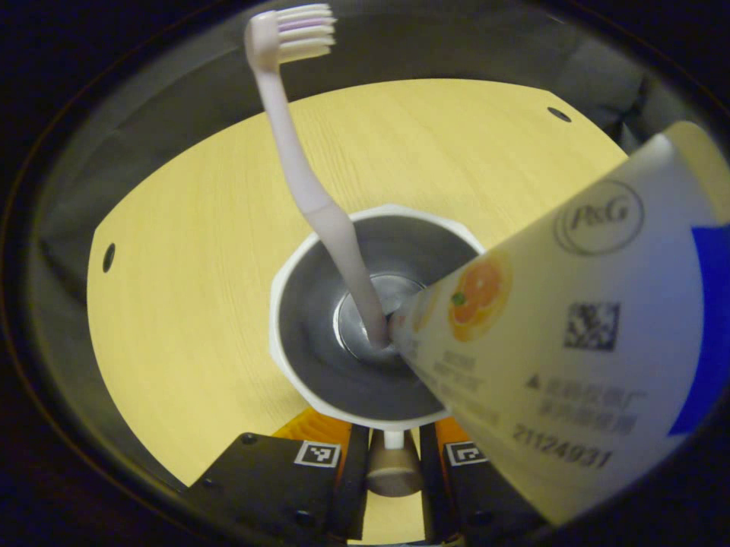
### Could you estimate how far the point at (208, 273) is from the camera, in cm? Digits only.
25.6

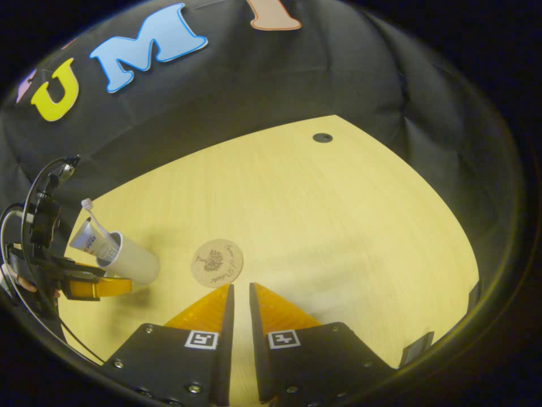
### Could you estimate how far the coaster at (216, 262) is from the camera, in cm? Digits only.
29.5

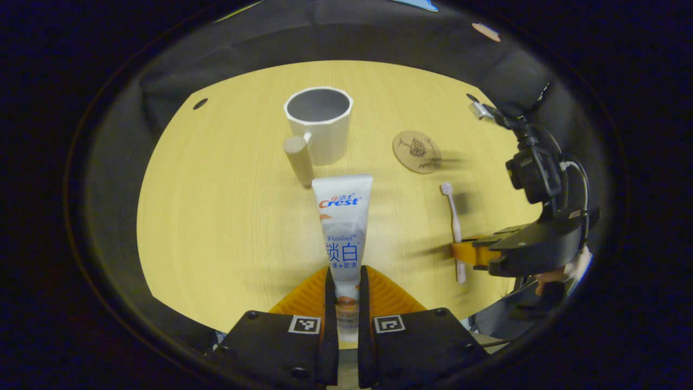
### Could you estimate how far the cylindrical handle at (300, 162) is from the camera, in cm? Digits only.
17.6

